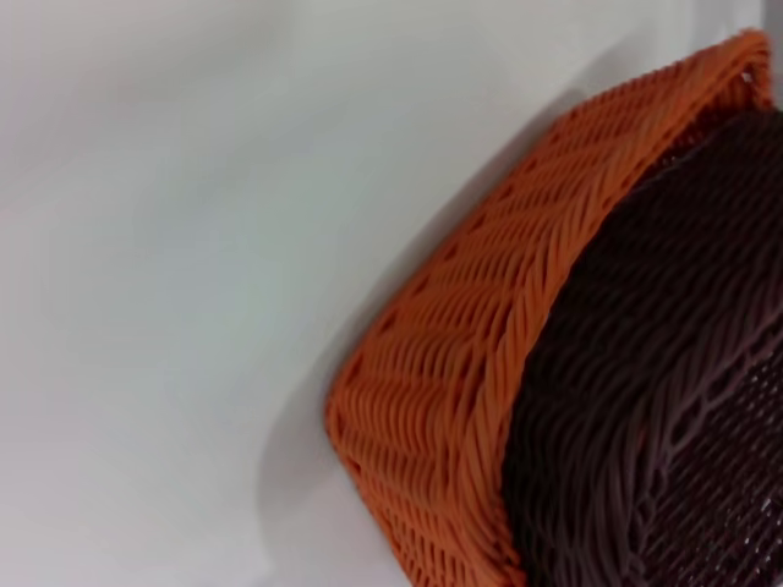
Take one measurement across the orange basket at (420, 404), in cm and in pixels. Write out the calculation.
Physical size ~ 24.2 cm
Edge pixels: (394, 551), (638, 79)
Size in the image = sqrt((638 - 394)**2 + (551 - 79)**2) = 531 px
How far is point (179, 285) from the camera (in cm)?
22.6
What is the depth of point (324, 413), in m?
0.283
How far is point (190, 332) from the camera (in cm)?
23.2
